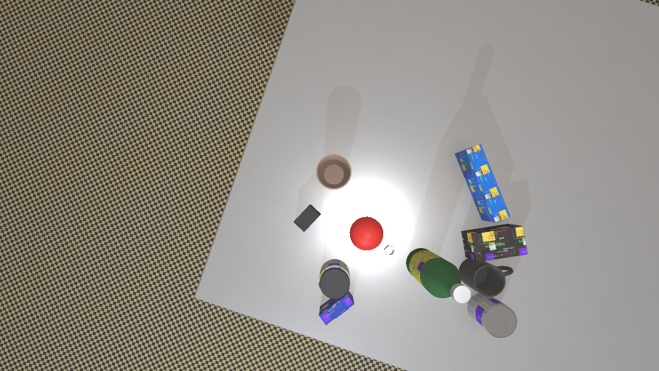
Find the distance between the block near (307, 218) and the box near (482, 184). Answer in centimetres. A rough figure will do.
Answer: Approx. 42 cm
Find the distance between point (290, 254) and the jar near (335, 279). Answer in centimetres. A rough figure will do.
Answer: Approx. 17 cm
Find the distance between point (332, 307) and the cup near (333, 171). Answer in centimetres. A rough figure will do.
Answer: Approx. 33 cm
